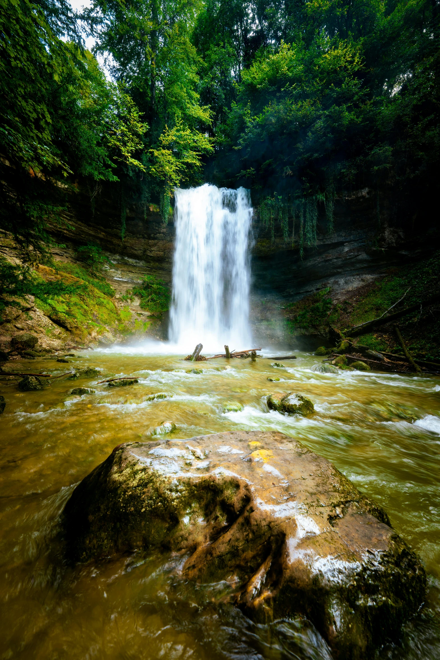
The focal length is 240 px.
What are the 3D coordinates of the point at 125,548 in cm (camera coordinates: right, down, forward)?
(-53, 123, 133)

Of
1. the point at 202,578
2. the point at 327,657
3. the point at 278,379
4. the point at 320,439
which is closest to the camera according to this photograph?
the point at 327,657

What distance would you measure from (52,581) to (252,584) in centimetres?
101

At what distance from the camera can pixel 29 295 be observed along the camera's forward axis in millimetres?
8711

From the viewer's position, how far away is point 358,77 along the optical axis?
13086 millimetres

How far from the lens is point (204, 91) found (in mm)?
17812

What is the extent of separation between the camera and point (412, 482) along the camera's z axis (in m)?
2.09

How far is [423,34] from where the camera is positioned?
11.6 m

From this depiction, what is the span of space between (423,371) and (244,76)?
1801 centimetres

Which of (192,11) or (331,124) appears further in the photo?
(192,11)

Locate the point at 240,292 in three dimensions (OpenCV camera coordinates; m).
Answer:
(1.30, -2.39, 14.95)

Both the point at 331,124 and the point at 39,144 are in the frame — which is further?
the point at 331,124

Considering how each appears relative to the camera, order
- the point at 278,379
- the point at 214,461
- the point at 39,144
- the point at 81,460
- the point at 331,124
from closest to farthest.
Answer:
the point at 214,461 < the point at 81,460 < the point at 39,144 < the point at 278,379 < the point at 331,124

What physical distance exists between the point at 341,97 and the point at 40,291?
15.8 metres

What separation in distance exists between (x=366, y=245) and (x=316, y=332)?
16.1ft

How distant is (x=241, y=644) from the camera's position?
923mm

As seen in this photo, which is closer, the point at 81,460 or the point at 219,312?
the point at 81,460

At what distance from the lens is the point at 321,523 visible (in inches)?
46.8

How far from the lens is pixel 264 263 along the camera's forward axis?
14.3m

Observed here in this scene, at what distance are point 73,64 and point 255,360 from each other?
30.6 ft

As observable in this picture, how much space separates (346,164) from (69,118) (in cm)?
1206

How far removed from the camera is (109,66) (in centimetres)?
1411

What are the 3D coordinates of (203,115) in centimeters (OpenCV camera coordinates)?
(-95, -1276, 1402)
